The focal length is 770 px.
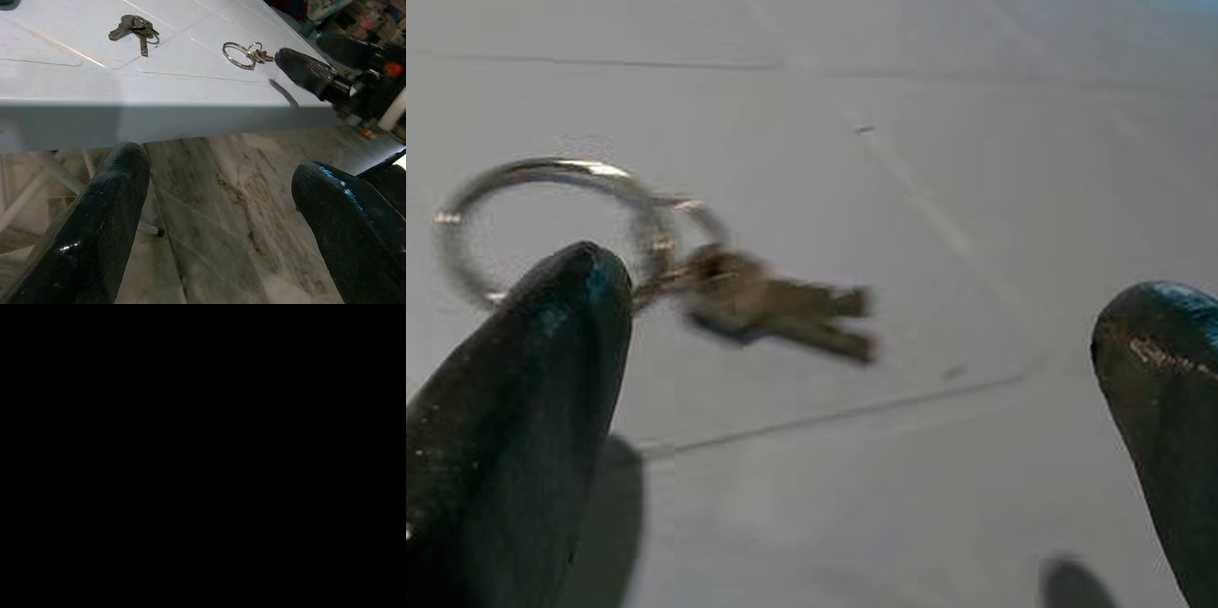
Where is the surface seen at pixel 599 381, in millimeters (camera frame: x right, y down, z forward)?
(-25, 9, 90)

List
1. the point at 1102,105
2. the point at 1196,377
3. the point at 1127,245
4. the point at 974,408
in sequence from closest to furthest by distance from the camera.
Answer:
the point at 1196,377 → the point at 974,408 → the point at 1127,245 → the point at 1102,105

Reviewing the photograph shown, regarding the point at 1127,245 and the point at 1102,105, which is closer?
the point at 1127,245

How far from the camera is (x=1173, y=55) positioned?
0.34 meters

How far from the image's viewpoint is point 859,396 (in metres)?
0.15

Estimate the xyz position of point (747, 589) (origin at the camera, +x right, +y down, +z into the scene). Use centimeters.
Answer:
(-1.0, 4.2, 11.5)

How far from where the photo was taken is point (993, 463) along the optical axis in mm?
146

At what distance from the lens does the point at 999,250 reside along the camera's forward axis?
19.3 centimetres

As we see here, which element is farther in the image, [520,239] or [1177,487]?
[520,239]

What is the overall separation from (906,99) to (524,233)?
5.04 inches

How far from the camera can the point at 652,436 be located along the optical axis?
0.13 m

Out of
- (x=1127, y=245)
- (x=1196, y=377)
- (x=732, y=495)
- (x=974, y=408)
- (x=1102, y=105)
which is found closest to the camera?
(x=1196, y=377)

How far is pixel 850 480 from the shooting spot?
0.13 metres

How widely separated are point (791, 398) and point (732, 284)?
27 mm

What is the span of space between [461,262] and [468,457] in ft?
0.28

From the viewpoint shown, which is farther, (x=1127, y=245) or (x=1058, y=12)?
(x=1058, y=12)

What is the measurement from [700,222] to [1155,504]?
10.4cm

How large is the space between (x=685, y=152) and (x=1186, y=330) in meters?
0.12

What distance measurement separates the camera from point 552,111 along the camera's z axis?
17.1 cm

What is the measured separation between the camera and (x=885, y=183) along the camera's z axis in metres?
0.20

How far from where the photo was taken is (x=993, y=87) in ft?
0.83

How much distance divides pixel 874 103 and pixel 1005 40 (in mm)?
93

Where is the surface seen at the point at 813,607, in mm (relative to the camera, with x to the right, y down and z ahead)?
(0, 46, 117)
